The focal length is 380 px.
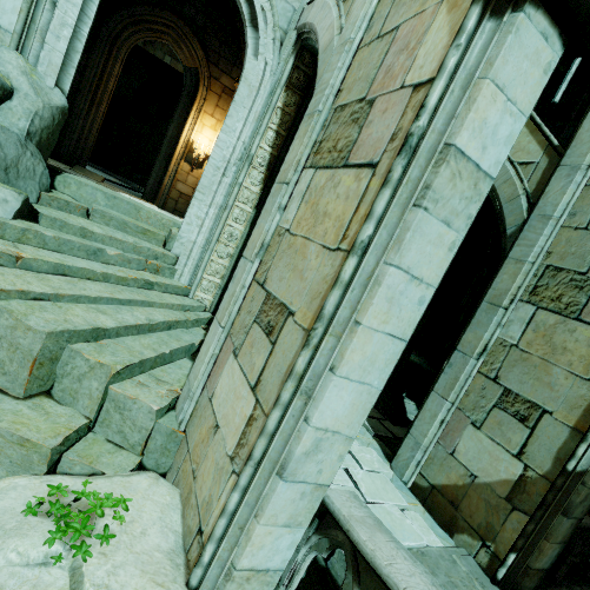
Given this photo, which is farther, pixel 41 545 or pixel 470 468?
pixel 470 468

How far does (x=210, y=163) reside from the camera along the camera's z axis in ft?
24.9

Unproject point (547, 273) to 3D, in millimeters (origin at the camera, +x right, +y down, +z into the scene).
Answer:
(3946, -324, 5767)

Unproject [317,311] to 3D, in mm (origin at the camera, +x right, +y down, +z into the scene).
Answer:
(174, 130, 2856)

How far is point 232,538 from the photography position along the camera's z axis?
2865 mm

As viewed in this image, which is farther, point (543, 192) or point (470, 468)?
point (543, 192)

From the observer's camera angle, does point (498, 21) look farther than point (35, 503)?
No

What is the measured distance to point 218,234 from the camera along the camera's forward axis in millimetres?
7529

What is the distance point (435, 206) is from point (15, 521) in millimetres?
3965

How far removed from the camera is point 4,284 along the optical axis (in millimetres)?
4507

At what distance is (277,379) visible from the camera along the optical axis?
9.90 feet

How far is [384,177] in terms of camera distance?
2.72 m

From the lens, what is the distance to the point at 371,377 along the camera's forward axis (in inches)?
106

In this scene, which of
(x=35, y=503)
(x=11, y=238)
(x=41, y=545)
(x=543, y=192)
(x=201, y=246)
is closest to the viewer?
(x=41, y=545)

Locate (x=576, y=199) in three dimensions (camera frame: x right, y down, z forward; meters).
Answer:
(4.39, -1.48, 5.79)

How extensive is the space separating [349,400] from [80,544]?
2.34 metres

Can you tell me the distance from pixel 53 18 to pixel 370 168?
6095mm

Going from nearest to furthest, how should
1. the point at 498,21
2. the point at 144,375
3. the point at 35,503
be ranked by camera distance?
the point at 498,21
the point at 35,503
the point at 144,375

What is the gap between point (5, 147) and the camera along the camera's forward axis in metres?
5.68

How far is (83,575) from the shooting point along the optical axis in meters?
2.68

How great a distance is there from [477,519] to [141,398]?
5.03 m

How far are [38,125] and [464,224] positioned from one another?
21.4 ft

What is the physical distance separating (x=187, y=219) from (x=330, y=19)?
164 inches
